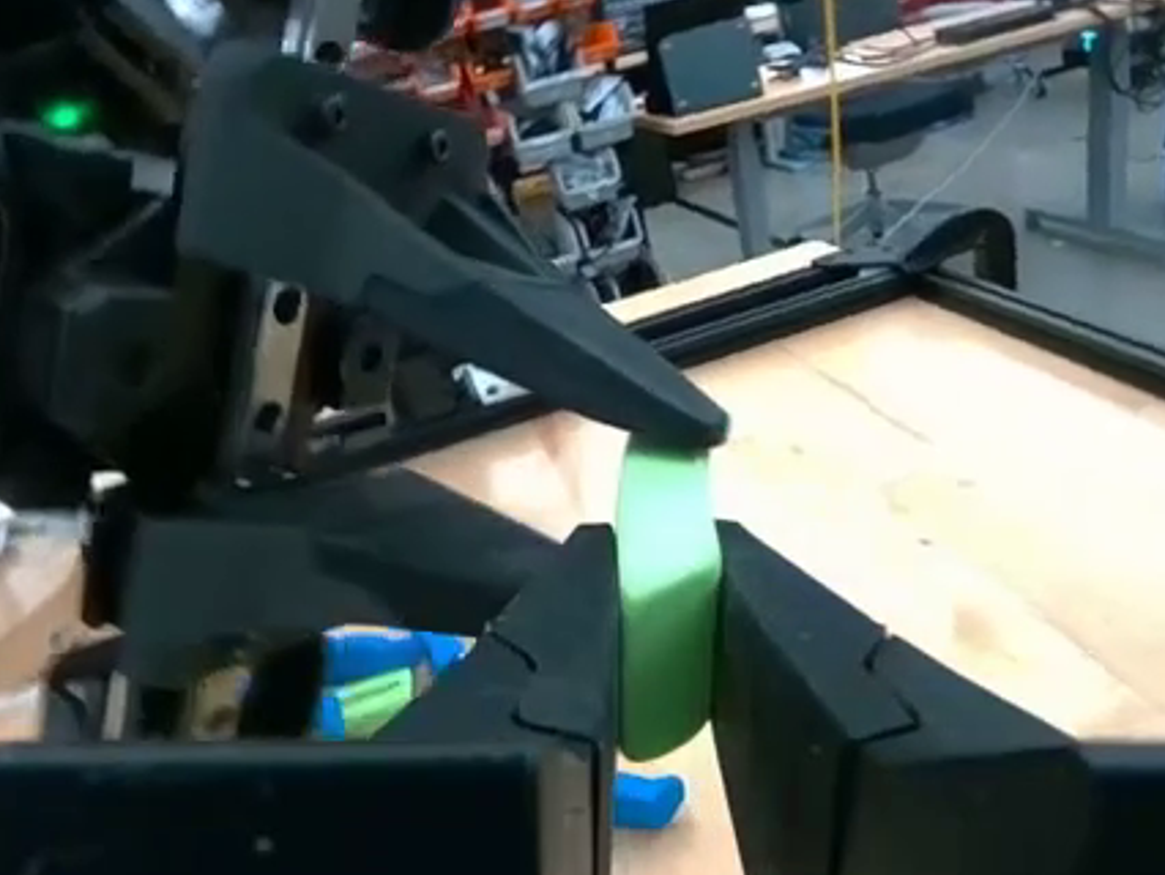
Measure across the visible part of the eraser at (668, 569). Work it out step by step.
Actual size: about 3.3 cm
Edge pixels: (668, 452), (668, 750)
Apparent size = 750 - 452 = 298 px
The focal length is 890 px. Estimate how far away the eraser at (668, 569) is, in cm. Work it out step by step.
Distance = focal length * actual size / apparent size = 890 * 3.3 / 298 = 9.9 cm
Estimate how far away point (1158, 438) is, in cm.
42.8
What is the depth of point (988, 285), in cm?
58.3
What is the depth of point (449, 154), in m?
0.14
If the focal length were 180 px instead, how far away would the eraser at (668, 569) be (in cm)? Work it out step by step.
Distance = focal length * actual size / apparent size = 180 * 3.3 / 298 = 2.0 cm
